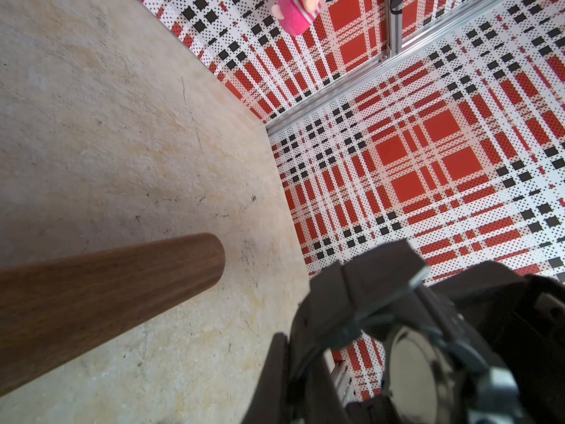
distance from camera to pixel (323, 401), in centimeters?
6.1 cm
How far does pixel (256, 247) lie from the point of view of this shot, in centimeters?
47.6 cm
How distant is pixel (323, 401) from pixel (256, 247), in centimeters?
41.9 cm
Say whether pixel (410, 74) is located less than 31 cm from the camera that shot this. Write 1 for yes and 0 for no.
0
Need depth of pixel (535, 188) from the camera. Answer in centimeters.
54.4 cm
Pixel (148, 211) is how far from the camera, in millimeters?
287 mm
